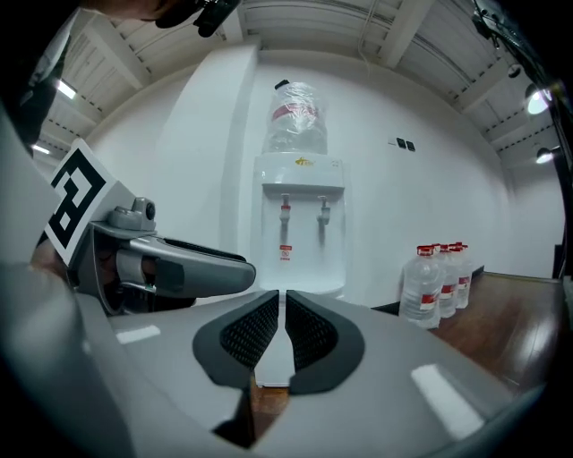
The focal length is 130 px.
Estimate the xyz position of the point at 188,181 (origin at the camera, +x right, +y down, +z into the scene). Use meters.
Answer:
(-0.466, -0.211, 0.541)

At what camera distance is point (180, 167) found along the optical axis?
0.541 meters

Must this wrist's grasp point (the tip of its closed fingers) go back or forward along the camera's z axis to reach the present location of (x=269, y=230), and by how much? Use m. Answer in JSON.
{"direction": "forward", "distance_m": 0.274}

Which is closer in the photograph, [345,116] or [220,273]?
[220,273]

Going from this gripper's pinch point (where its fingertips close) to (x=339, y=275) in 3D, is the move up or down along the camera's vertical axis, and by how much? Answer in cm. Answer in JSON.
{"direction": "down", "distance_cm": 9.2}

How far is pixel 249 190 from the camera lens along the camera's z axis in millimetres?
803

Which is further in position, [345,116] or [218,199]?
[345,116]

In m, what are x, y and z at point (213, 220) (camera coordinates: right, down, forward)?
(-0.316, -0.022, 0.541)

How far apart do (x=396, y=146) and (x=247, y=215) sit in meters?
1.287

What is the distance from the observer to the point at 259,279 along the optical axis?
1.146 feet

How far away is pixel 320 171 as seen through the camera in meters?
0.369

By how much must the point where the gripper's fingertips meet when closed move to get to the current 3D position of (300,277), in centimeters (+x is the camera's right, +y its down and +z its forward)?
(4.6, 9.9, 26.9)

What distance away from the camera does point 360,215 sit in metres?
0.790

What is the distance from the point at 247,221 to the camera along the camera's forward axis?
0.785m

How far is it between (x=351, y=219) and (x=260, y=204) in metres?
0.262

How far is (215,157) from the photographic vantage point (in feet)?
1.835

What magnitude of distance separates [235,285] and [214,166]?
2.085ft

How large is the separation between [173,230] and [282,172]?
1.872 feet

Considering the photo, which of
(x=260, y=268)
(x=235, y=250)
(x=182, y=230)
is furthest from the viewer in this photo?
(x=235, y=250)

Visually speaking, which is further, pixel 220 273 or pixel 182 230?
pixel 182 230

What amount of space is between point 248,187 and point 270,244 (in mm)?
550

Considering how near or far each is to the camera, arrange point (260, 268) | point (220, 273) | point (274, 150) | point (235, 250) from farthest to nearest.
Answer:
point (235, 250) → point (274, 150) → point (260, 268) → point (220, 273)

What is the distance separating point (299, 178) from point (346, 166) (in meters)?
0.157

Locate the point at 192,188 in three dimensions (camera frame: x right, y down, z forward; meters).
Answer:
(-0.440, -0.173, 0.540)

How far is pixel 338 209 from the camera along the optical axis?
388 mm

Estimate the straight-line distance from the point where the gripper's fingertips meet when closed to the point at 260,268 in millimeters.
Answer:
260

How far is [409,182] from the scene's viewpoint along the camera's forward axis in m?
0.817
